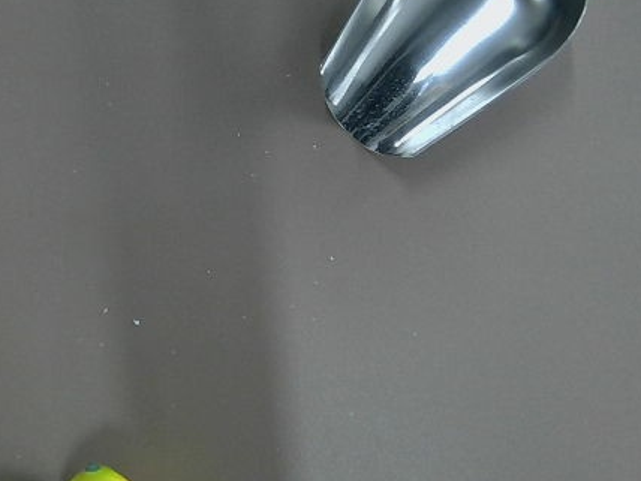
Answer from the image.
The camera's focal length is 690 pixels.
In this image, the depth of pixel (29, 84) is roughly 39 cm.
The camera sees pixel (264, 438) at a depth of 40 cm.
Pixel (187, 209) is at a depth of 39 cm.
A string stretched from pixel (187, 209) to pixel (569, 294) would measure 22 cm.
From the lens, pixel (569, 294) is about 38 cm away.
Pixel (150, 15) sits 39 cm from the camera.
